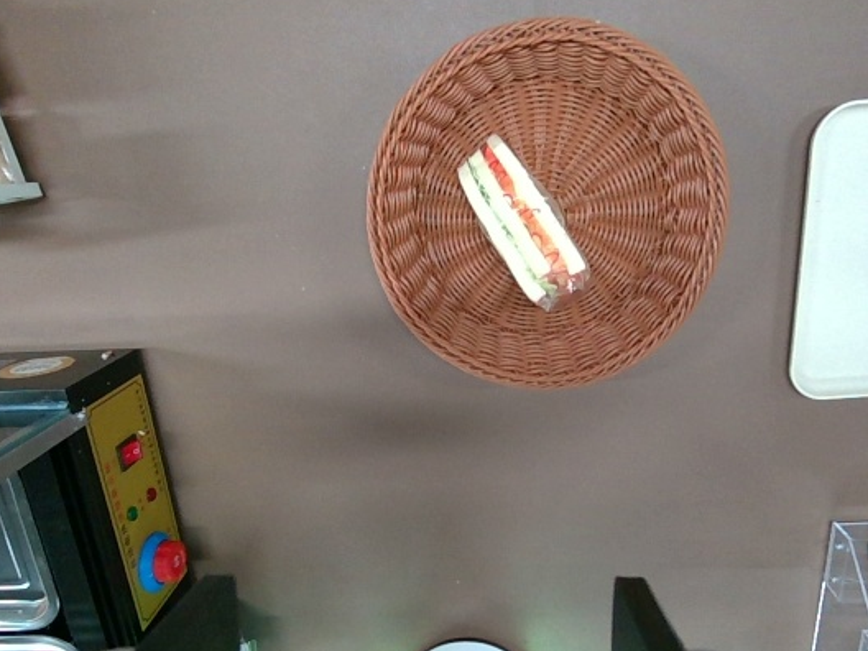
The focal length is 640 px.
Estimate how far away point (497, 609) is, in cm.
72.0
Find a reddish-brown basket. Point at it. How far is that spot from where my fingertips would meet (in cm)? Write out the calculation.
Where the fingertips would meet: pixel (430, 586), depth ≈ 16.3 cm
Reddish-brown basket: pixel (599, 114), depth ≈ 52.6 cm
Forward = object depth − fingertip depth = 52.6 − 16.3 = 36.3 cm
Right of the fingertips ≈ 11.2 cm
Down from the fingertips ≈ -27.4 cm
Total distance = √(forward² + right² + down²) = √(36.3² + 11.2² + (-27.4)²) = 46.8 cm
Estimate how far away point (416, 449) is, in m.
0.654
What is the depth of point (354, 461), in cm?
66.1
